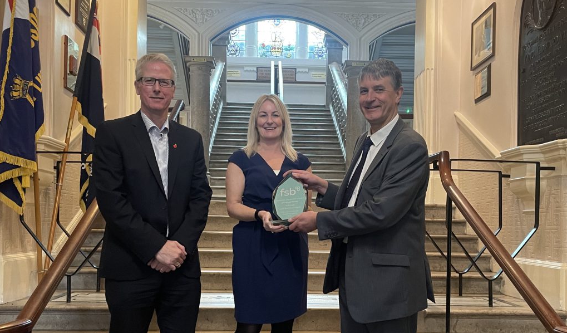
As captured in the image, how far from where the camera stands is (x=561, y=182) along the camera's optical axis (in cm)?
373

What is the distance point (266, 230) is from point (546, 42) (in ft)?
9.45

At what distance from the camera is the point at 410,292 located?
6.19 ft

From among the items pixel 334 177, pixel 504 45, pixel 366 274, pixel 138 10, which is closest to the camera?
pixel 366 274

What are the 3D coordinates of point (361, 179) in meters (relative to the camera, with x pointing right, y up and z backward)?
(0.30, -0.05, -2.05)

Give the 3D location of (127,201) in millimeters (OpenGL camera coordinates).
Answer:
(-581, -132, -1986)

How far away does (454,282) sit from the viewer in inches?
168

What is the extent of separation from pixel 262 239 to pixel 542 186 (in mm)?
2468

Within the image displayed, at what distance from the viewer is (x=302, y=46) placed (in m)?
17.5

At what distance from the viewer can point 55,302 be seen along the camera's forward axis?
3.56 meters

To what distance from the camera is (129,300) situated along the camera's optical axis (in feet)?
6.46

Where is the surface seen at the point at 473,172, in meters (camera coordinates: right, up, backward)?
(1.87, -0.06, -5.23)

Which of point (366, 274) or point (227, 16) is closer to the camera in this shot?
point (366, 274)

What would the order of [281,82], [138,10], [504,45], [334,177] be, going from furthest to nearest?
[281,82] → [334,177] → [138,10] → [504,45]

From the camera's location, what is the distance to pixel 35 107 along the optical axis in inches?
137

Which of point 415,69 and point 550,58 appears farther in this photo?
point 415,69

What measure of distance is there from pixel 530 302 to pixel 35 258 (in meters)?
3.21

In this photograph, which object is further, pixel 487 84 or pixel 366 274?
pixel 487 84

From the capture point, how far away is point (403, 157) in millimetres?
1918

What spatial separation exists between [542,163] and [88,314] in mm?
3334

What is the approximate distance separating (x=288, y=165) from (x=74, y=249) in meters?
1.04

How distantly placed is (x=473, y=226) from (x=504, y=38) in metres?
2.53

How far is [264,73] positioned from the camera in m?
17.0
